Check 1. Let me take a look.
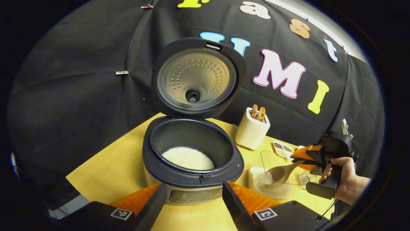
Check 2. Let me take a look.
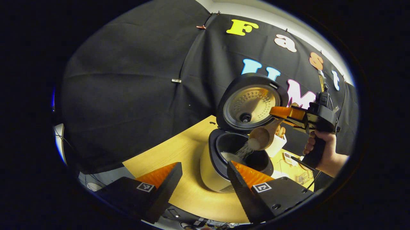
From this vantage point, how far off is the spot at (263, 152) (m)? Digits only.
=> 0.307
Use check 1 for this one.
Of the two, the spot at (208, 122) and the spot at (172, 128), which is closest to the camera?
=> spot at (172, 128)
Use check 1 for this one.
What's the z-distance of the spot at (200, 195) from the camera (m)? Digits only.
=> 0.198
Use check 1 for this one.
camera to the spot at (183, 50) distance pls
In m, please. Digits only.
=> 0.234
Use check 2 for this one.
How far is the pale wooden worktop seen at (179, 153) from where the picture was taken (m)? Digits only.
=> 0.390
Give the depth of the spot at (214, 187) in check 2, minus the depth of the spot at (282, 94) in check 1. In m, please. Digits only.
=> -0.496
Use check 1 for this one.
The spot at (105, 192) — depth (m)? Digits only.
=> 0.185
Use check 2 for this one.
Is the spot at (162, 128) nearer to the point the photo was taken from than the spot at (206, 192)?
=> no
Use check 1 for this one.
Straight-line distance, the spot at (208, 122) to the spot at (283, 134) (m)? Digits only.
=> 0.691
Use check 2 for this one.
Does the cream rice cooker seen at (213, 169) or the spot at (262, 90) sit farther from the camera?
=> spot at (262, 90)
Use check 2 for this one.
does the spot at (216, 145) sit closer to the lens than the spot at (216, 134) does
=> yes
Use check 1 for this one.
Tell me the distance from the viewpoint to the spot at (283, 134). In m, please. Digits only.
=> 0.779
